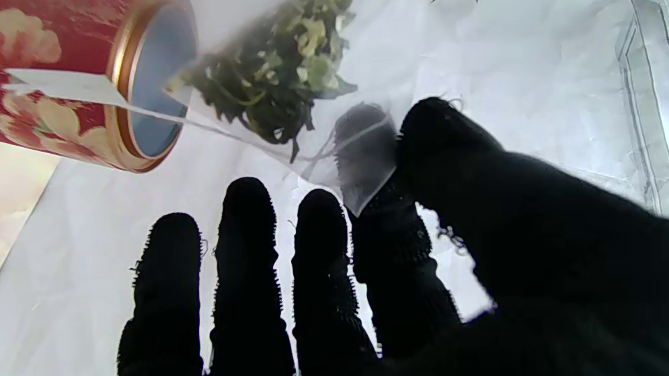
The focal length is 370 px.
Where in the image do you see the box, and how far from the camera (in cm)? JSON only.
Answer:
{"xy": [11, 51], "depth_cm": 14.3}

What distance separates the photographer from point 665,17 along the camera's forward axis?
65.2cm

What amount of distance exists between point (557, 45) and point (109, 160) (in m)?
0.658

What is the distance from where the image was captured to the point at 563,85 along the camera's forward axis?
1.835 feet

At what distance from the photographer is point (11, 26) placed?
0.142 meters

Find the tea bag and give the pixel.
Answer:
(273,78)

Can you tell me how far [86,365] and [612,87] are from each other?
752mm

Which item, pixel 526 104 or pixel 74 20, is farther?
pixel 526 104

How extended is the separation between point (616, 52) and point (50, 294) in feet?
2.716

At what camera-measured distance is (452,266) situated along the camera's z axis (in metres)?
0.363

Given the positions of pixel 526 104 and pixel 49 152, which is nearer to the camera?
pixel 49 152

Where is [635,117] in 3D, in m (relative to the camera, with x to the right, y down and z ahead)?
(0.441, -0.105, 0.557)

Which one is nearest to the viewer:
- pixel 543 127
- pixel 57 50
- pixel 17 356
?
pixel 57 50

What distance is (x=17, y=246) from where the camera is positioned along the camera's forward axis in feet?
1.133

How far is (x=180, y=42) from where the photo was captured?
0.196m

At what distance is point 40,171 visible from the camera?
14.03 inches

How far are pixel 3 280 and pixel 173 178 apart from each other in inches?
7.12

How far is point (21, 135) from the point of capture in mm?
162

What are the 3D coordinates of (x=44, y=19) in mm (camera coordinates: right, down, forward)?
(-122, -71, 143)
